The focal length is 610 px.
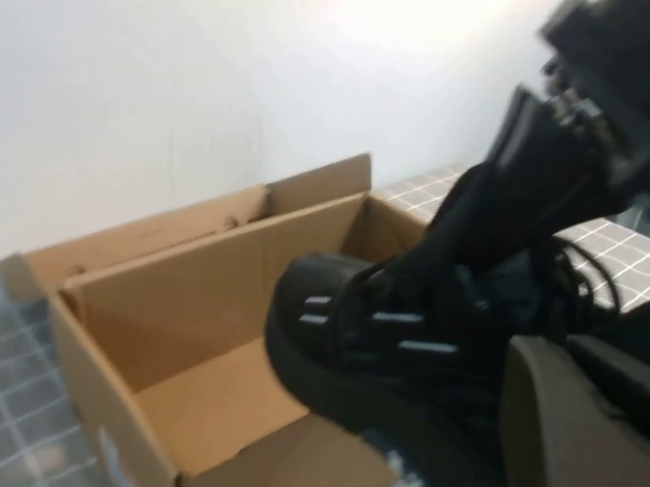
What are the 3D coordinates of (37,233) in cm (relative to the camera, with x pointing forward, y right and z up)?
(64.7, -29.6, 2.5)

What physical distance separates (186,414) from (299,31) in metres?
0.460

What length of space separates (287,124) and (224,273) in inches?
12.11

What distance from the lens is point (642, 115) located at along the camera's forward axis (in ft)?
0.658

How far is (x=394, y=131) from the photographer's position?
0.917 meters

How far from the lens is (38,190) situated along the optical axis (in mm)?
627

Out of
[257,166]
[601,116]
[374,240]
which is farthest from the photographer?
[257,166]

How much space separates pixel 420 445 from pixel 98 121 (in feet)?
1.667

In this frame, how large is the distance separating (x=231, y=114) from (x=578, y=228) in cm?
49.6

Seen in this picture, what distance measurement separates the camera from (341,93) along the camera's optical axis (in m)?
0.819

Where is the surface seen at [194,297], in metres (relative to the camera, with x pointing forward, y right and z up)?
(0.536, -0.111, -0.035)

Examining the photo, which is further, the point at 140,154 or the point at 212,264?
the point at 140,154

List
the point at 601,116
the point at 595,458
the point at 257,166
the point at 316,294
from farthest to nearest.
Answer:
the point at 257,166 → the point at 316,294 → the point at 601,116 → the point at 595,458

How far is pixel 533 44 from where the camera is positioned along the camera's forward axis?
1022mm

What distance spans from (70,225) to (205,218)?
0.150 metres

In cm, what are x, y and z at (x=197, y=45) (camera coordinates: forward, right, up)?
(66.1, -13.2, 22.7)

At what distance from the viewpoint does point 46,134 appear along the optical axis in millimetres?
606

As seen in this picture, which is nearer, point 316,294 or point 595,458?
point 595,458

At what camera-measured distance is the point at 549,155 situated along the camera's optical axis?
23.1cm

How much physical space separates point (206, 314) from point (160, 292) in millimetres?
56

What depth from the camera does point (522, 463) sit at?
101 mm

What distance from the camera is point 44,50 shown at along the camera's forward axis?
0.570m
